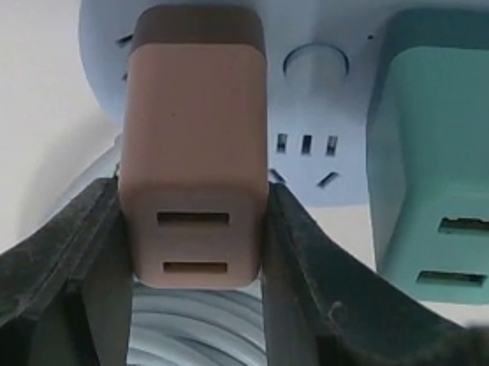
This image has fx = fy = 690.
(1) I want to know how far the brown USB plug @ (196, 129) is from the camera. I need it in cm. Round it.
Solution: 12 cm
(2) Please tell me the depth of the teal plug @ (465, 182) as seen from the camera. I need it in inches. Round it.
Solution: 5 in
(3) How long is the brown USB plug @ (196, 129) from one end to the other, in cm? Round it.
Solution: 6 cm
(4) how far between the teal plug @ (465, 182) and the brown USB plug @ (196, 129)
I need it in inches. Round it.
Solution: 2 in
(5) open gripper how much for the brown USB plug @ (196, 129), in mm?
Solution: 26 mm
